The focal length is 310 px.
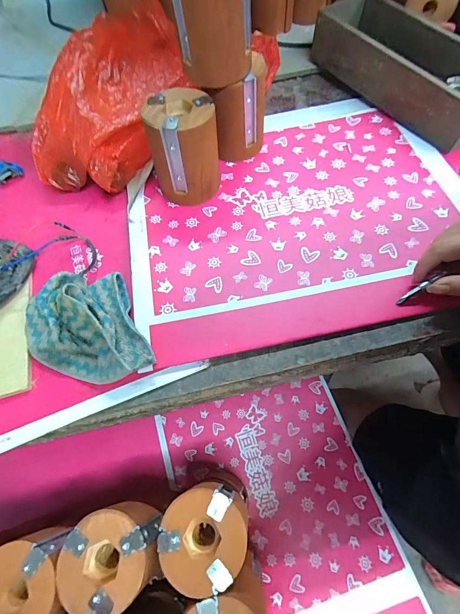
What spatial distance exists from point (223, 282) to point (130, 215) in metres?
0.15

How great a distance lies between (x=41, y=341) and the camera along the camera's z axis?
30.8cm

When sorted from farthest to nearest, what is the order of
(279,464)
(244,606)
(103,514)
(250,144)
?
(279,464) → (250,144) → (103,514) → (244,606)

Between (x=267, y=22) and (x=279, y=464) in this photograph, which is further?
(x=267, y=22)

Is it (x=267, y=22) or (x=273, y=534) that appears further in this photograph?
(x=267, y=22)

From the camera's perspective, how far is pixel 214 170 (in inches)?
15.09

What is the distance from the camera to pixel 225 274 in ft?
1.15

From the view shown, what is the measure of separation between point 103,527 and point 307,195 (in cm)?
42.2

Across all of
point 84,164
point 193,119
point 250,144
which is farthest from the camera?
point 250,144

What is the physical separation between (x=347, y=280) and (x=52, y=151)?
401 millimetres

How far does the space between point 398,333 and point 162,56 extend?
0.46 meters

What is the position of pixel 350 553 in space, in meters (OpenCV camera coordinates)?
(0.163, 0.331, 0.420)

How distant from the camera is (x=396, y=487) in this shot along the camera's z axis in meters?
0.41

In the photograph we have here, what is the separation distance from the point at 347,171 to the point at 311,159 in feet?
0.17

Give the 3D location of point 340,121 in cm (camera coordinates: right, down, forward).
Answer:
(16.3, -27.4, 46.1)

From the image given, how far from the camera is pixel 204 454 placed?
0.48m

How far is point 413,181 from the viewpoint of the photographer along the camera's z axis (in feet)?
1.32

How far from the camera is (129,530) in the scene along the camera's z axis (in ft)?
0.93

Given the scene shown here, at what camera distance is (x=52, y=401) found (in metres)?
0.30

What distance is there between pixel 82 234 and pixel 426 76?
0.48 m

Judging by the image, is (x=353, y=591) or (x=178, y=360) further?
(x=353, y=591)

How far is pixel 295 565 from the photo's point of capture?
1.376 ft

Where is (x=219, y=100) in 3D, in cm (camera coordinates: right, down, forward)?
(-1.2, -23.9, 36.2)
